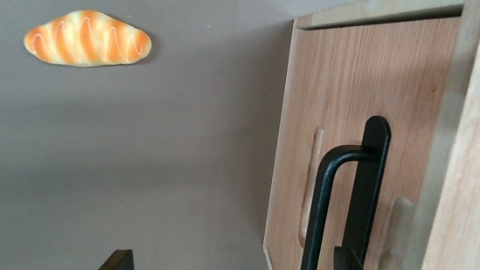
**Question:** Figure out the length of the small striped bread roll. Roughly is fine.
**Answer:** 5 inches

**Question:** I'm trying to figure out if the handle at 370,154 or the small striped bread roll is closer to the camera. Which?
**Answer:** The handle

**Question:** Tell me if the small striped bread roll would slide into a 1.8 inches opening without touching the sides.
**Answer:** No

